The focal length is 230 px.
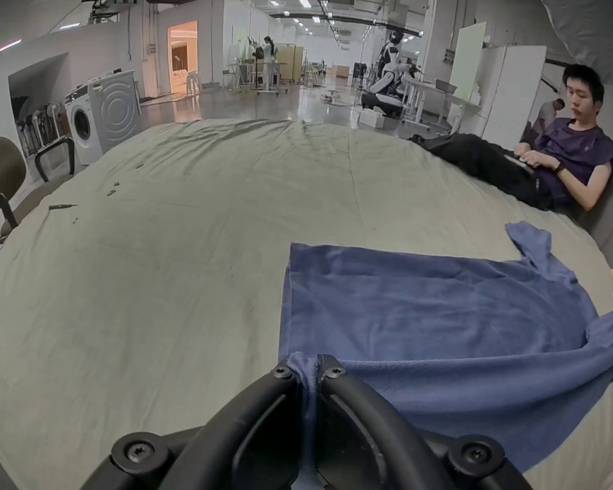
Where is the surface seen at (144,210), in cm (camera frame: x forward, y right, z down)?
(35.3, -28.8, -6.4)

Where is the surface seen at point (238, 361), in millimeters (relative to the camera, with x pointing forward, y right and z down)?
(191, -62, 106)

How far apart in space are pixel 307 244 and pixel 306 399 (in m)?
0.22

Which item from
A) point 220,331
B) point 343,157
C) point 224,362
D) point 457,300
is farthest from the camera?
point 343,157

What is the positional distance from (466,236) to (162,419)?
503 mm

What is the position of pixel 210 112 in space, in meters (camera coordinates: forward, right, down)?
(3.334, -1.612, -2.244)

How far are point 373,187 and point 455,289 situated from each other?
0.26m

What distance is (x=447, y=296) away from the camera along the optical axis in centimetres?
26.2

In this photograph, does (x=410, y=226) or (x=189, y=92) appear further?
(x=189, y=92)

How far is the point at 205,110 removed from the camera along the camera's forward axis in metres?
3.45

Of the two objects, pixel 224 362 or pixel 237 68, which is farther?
pixel 237 68

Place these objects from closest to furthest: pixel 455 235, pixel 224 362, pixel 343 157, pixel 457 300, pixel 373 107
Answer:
pixel 224 362 < pixel 457 300 < pixel 455 235 < pixel 343 157 < pixel 373 107

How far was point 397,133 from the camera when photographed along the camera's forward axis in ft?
8.75

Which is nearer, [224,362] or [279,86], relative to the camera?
[224,362]

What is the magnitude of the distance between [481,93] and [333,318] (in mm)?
4214

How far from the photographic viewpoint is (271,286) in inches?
10.18

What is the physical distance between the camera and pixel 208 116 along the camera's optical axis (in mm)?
3121

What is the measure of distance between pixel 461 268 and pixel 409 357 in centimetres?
17.2

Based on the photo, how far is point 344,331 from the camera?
221 millimetres

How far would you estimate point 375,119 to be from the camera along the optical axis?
2.68 m

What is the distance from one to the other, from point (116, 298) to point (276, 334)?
0.21 metres

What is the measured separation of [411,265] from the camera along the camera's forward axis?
286mm

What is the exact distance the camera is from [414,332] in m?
0.22
